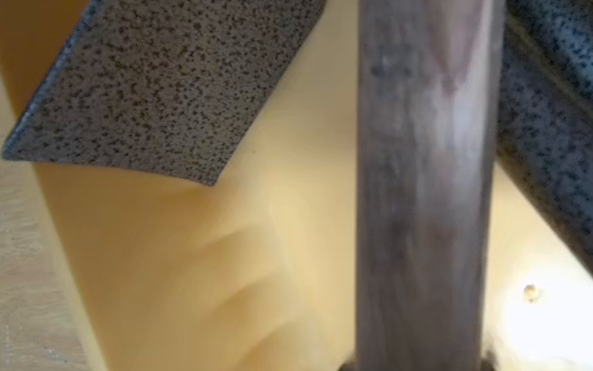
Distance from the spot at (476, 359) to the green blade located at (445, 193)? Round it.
There isn't a green blade in this view.
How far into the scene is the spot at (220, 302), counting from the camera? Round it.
It's 18 centimetres away.
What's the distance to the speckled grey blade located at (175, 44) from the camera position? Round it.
About 13 centimetres.
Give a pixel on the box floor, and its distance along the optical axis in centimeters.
(319, 199), 18 centimetres
